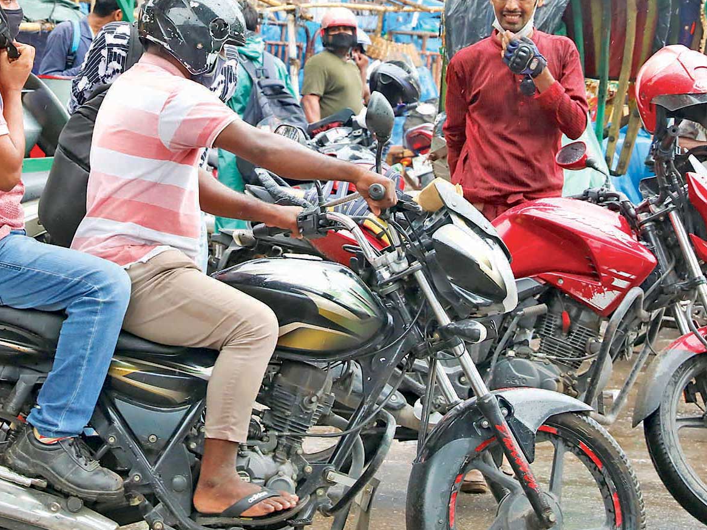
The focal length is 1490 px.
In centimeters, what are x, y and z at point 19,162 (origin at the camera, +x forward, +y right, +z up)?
(380, -86, 26)

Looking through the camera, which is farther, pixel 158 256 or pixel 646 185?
pixel 646 185

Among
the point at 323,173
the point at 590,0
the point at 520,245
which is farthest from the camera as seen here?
the point at 590,0

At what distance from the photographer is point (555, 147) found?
5729 mm

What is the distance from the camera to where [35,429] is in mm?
3649

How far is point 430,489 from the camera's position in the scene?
12.4 ft

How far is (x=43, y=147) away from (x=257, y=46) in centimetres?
191

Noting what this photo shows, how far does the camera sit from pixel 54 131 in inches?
231

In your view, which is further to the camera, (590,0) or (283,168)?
(590,0)

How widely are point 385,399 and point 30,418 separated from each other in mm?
914

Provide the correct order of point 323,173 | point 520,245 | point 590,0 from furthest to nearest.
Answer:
point 590,0 → point 520,245 → point 323,173

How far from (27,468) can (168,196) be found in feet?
2.48

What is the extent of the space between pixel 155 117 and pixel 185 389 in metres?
0.68

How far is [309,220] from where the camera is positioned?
3612mm

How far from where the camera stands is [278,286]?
3.81 m

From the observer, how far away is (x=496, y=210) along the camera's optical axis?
5.69 meters

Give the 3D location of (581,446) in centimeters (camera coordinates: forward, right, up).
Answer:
(388, 58, -47)

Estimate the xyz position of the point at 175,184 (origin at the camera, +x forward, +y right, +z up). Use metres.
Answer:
(3.75, -0.45, 0.20)

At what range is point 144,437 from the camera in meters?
3.73

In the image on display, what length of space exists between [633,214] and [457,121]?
1.10 meters

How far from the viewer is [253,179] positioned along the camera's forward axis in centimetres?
603

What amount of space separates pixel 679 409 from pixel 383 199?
1.82 m

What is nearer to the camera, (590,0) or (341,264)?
(341,264)
